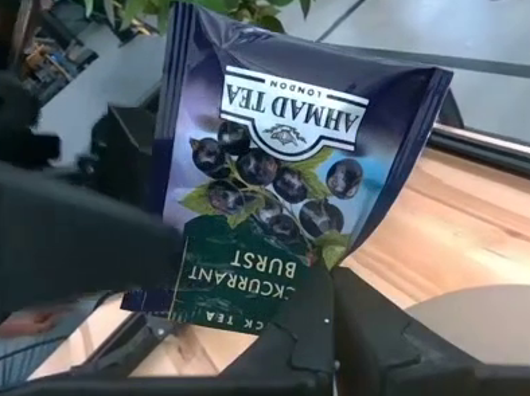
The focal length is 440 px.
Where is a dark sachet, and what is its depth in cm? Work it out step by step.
Location: (296, 120)
Endpoints: (237, 330), (312, 43)
Apparent size = √((312 − 237)² + (330 − 43)²) = 297 px
True size ≈ 7.0 cm
Depth = focal length × true size / apparent size = 440 × 7.0 / 297 = 10.4 cm
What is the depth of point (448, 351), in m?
0.07
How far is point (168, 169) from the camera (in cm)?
9.9
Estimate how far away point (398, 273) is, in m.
0.47
